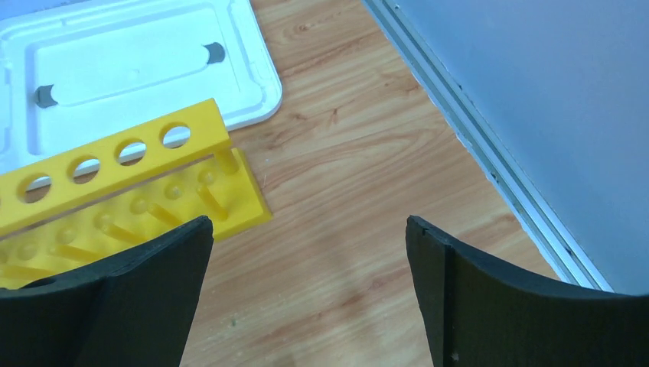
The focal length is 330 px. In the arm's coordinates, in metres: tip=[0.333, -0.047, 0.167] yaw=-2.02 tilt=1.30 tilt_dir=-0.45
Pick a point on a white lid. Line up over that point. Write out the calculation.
White lid: pixel (118, 53)
Going straight down, the gripper lands at: (316, 276)
Error right in the picture ≈ -0.227 m
Error up in the picture ≈ 0.241 m
Picture right, in the arm's axes = (cos(yaw), sin(yaw)) = (cos(-2.02), sin(-2.02)) = (-0.434, -0.901)
Picture up, in the arm's axes = (-sin(yaw), cos(yaw)) = (0.901, -0.434)
Move = error right × picture right + error up × picture up = -0.227 × (-0.434, -0.901) + 0.241 × (0.901, -0.434) = (0.316, 0.100) m
Goal = tip + move = (0.333, -0.047) + (0.316, 0.100) = (0.649, 0.053) m
Length of the move = √(0.316² + 0.100²) = 0.331 m
Lined up to begin with (within 0.02 m)? 0.331 ≥ 0.02, so no
